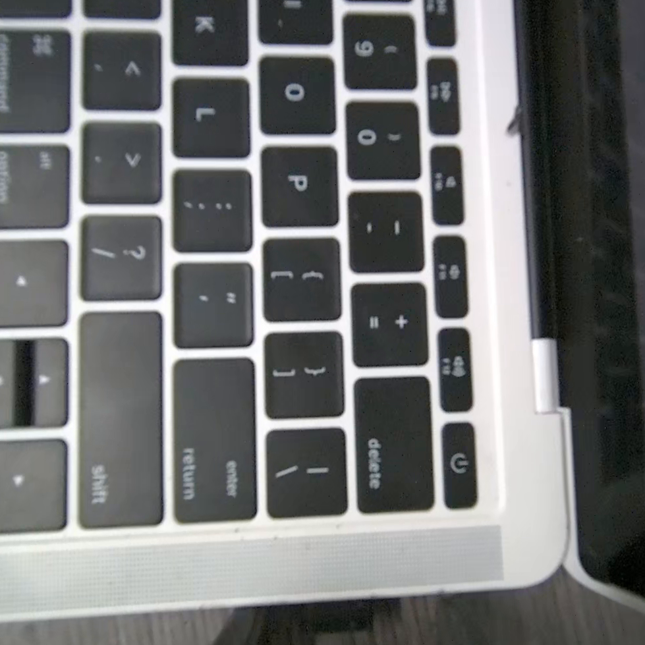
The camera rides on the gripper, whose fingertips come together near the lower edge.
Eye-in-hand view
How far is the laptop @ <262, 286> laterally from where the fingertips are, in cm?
left: 2.0 cm
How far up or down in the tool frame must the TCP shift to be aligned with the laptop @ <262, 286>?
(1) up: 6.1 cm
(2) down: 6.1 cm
(1) up: 6.1 cm
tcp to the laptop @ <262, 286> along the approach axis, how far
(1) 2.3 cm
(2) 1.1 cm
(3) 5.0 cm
(1) 2.3 cm
